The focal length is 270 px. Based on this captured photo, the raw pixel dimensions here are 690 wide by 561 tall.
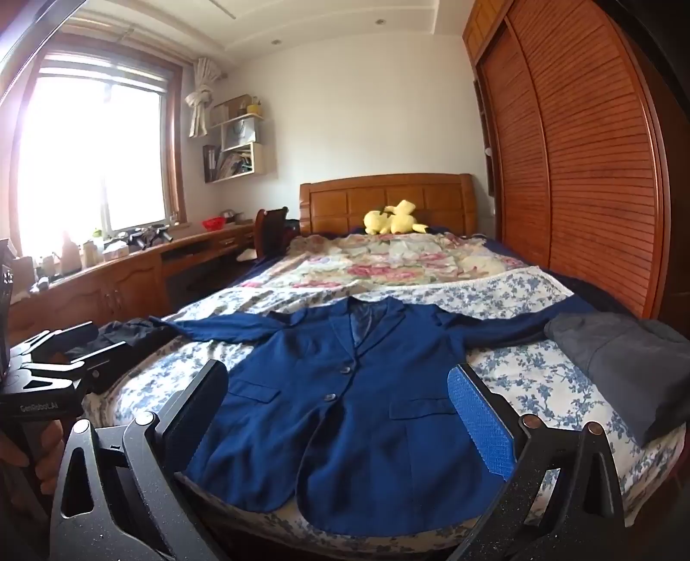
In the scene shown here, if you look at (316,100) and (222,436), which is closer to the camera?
(222,436)

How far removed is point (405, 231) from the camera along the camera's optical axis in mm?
1830

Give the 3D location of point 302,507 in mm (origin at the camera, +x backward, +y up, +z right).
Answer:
(-213, -241, -39)

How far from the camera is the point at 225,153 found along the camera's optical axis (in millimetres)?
2045

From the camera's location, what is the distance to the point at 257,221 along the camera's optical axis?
152.4 cm

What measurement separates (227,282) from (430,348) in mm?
1396

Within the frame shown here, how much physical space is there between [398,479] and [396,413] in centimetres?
11.8

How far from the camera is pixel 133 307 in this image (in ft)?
3.447

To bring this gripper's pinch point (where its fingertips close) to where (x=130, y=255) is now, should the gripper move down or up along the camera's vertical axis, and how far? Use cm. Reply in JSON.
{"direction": "up", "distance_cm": 19.8}

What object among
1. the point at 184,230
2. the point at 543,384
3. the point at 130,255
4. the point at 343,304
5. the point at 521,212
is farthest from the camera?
the point at 184,230

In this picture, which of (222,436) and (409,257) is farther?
(409,257)

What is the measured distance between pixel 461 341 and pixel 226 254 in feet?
5.940

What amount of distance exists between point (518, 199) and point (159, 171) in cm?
259.5

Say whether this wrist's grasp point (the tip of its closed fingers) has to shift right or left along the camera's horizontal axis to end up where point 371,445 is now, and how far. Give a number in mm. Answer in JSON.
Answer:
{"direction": "right", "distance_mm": 41}

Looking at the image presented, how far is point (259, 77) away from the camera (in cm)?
191.3

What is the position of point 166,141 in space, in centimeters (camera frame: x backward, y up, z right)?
(-162.9, 121.2, -143.1)

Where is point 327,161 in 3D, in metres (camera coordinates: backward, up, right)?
(-2.098, 1.068, -0.088)

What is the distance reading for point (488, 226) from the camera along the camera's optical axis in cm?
196.2

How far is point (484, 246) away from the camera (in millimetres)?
1432

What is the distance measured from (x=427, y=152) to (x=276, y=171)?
1.334 metres

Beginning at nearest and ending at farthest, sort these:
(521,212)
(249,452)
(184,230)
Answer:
(249,452) → (521,212) → (184,230)

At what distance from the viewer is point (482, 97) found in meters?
1.302

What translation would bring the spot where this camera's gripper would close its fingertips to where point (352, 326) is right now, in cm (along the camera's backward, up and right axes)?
(-56.7, -6.8, 3.9)

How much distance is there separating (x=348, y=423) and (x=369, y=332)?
1.061 ft

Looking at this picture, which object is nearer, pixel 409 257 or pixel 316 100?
pixel 409 257

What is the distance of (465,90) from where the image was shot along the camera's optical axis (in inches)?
63.68

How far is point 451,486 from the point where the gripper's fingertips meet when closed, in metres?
0.236
